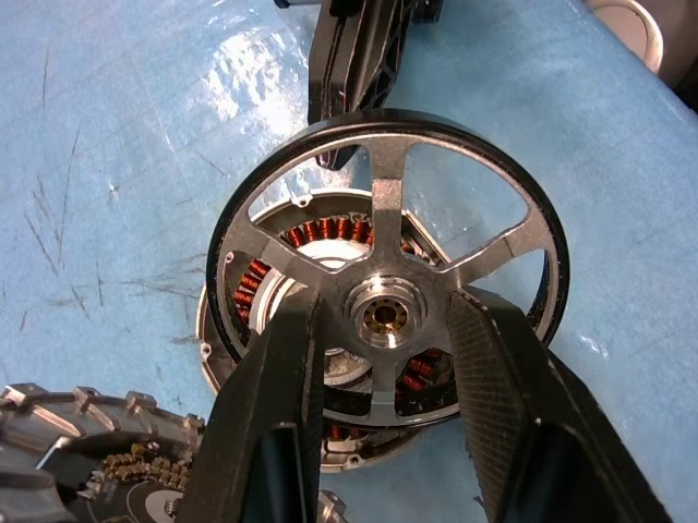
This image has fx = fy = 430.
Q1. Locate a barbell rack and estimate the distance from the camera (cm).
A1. This photo doesn't show any barbell rack.

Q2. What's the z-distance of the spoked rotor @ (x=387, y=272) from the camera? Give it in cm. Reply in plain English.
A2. It's about 9.6 cm away.

